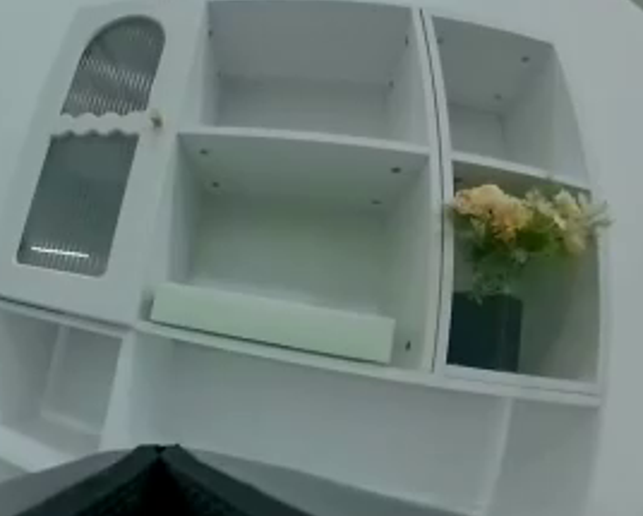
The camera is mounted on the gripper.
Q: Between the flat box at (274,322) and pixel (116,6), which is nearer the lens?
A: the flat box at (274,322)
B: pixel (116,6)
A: A
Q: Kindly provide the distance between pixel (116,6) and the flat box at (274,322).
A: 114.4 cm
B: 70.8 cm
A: B
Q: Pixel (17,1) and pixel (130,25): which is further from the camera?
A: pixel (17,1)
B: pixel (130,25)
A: A
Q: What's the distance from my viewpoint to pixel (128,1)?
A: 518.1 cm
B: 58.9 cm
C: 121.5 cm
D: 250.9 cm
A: B
